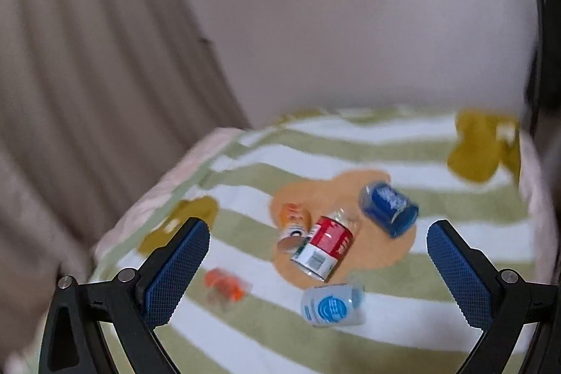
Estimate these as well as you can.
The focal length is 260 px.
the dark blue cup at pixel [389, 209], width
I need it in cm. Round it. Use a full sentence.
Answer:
The true width of the dark blue cup at pixel [389, 209] is 6 centimeters.
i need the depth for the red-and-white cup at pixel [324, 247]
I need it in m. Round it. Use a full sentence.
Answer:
The range from the camera to the red-and-white cup at pixel [324, 247] is 0.36 meters.
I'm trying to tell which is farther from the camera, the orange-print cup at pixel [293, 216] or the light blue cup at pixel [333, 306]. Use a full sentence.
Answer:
In this photo, of the orange-print cup at pixel [293, 216] and the light blue cup at pixel [333, 306], the more distant one is the orange-print cup.
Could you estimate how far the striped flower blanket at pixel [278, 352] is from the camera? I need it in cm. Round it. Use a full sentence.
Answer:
From where the picture was taken, the striped flower blanket at pixel [278, 352] is about 28 centimeters away.
